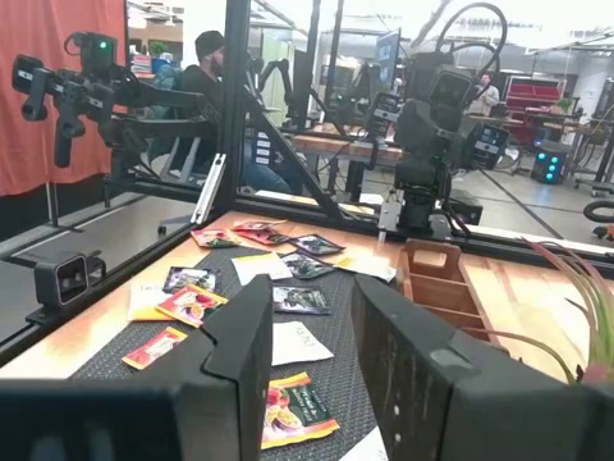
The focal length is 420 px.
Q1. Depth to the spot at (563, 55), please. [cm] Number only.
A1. 401.3

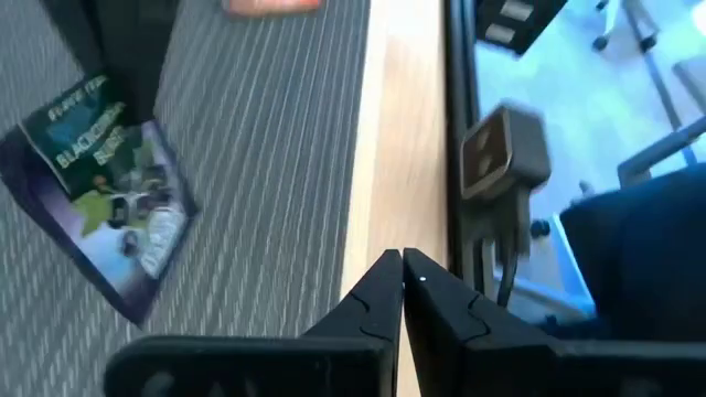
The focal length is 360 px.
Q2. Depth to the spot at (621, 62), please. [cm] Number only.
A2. 201.9

